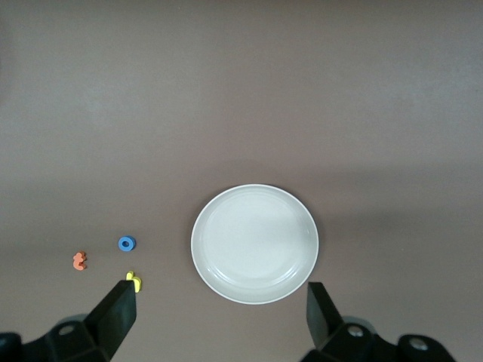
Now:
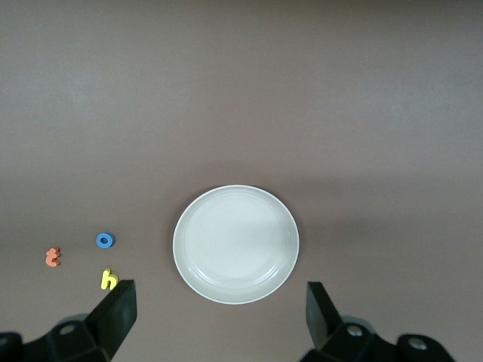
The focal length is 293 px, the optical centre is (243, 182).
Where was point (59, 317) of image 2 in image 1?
hidden
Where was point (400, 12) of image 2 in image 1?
out of view
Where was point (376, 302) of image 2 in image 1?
[404, 300]
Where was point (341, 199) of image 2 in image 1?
[361, 194]
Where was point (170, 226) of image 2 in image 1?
[188, 228]
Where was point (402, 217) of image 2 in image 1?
[429, 210]
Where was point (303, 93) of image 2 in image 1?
[315, 86]
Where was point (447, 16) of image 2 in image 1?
out of view
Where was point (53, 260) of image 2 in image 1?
[80, 264]
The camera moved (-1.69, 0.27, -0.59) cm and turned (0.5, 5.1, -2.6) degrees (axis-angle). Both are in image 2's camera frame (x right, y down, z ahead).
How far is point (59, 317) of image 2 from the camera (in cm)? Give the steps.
Same point in image 1: hidden, so can't triangulate
Depth by eye ~ 48.8 cm
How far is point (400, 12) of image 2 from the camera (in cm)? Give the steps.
Same point in image 1: out of view, so can't triangulate
Depth by eye ~ 43.6 cm
